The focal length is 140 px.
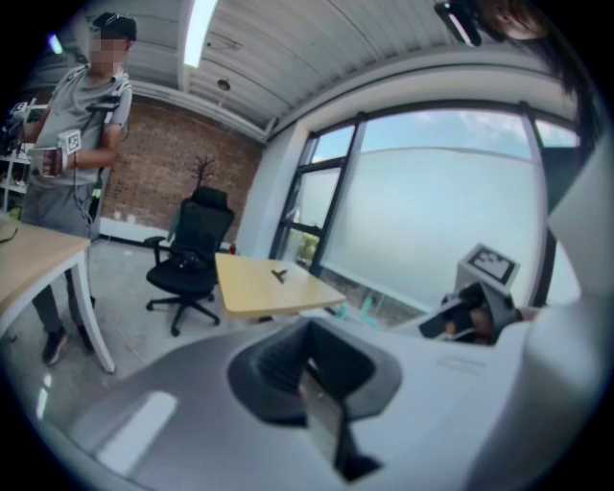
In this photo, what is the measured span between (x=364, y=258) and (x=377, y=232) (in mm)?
256

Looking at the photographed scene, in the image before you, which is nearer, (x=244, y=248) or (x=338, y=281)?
(x=338, y=281)

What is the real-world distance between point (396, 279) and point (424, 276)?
0.686 feet

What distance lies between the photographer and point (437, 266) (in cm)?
80.5

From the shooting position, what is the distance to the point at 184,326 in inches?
35.48

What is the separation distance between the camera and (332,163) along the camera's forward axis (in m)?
1.551

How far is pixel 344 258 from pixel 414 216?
0.717 metres

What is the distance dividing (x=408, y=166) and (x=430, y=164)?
19.1 cm

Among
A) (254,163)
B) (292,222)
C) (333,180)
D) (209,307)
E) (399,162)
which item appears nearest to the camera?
(399,162)

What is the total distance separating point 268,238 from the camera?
6.883 ft

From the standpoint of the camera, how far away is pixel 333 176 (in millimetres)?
1694

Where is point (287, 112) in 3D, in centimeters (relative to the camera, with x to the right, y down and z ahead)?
(-35.9, -234.7, 198.9)

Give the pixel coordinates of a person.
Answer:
(86, 134)

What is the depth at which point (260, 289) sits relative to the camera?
1.984 feet

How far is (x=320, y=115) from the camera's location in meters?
1.589

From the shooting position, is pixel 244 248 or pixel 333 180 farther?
pixel 244 248

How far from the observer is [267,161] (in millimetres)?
2426

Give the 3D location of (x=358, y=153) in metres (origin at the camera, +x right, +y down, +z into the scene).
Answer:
(0.562, -1.034, 1.407)
